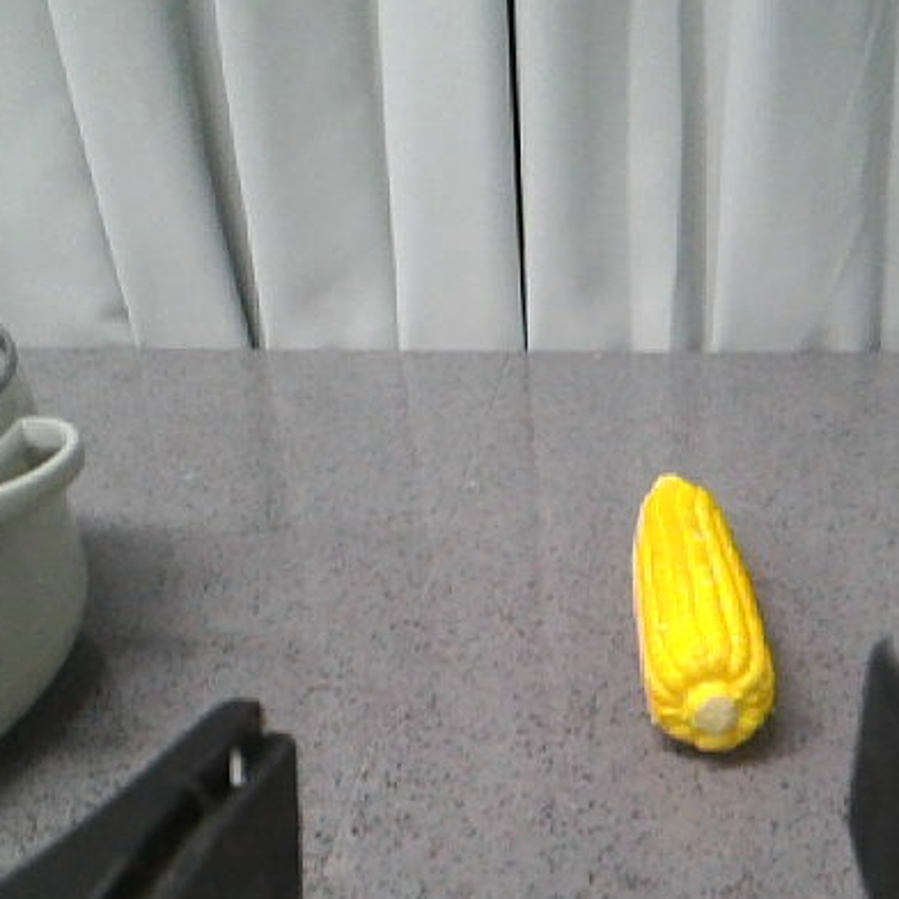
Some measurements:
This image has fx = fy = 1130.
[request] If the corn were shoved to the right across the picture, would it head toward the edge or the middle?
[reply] The edge.
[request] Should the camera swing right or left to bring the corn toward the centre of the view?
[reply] Right.
